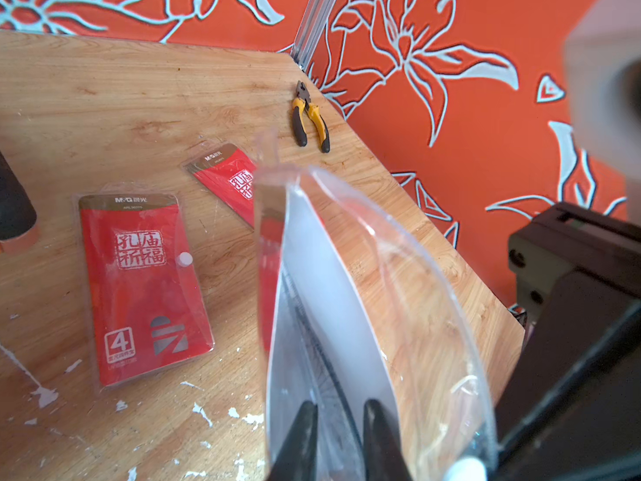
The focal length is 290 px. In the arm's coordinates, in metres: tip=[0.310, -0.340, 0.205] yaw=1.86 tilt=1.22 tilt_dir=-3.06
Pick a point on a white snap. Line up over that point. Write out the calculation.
White snap: at (465, 480)
Where the gripper would land: (219, 468)
Gap right in the picture: about 0.024 m
Gap up in the picture: about -0.017 m
Picture right, in the arm's axes = (cos(yaw), sin(yaw)) = (cos(1.86), sin(1.86)) = (-0.285, 0.958)
Picture up, in the arm's axes = (-sin(yaw), cos(yaw)) = (-0.958, -0.285)
Move = gap right * picture right + gap up * picture up = 0.024 * (-0.285, 0.958) + (-0.017) * (-0.958, -0.285) = (0.009, 0.028) m
Target = tip + move = (0.310, -0.340) + (0.009, 0.028) = (0.319, -0.312) m
Length of the move = sqrt(0.009^2 + 0.028^2) = 0.029 m
Lined up already (within 0.02 m)? 0.029 >= 0.02, so no
